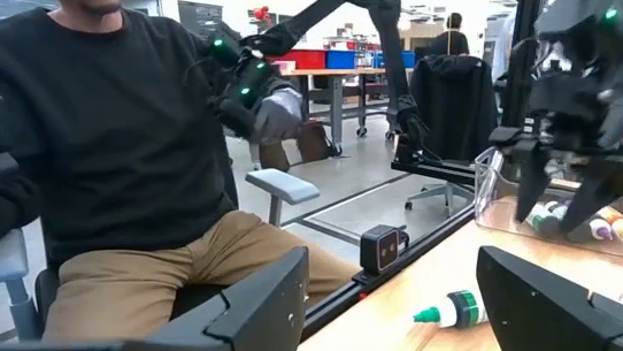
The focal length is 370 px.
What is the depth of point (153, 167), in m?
0.67
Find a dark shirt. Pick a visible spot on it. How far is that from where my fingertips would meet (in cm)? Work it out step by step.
Where the fingertips would meet: at (398, 263), depth ≈ 10.9 cm
Dark shirt: at (115, 124), depth ≈ 62.0 cm
Forward = object depth - fingertip depth = 62.0 - 10.9 = 51.1 cm
Right of the fingertips ≈ -42.5 cm
Down from the fingertips ≈ -14.3 cm
Straight-line distance = √(forward² + right² + down²) = √(51.1² + (-42.5)² + (-14.3)²) = 68.0 cm
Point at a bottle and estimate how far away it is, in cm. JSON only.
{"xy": [460, 312], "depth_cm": 35.3}
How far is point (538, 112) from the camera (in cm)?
36.1
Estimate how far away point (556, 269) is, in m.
0.48
